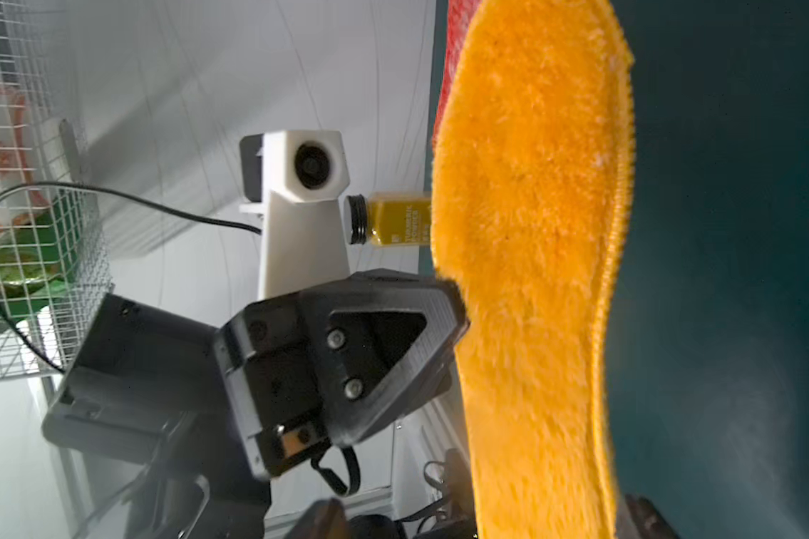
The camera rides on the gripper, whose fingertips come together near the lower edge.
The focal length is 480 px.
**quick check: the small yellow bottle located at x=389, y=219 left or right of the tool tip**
Left.

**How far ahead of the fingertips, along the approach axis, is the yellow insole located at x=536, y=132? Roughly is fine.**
0.09 meters.

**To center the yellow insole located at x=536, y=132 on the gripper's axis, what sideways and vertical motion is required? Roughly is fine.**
Right by 0.02 meters and up by 0.05 meters.

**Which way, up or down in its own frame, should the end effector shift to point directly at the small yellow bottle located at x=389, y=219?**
Down.

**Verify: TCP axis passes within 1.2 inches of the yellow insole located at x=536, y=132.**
No.

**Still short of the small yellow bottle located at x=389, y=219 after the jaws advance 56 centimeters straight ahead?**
No.

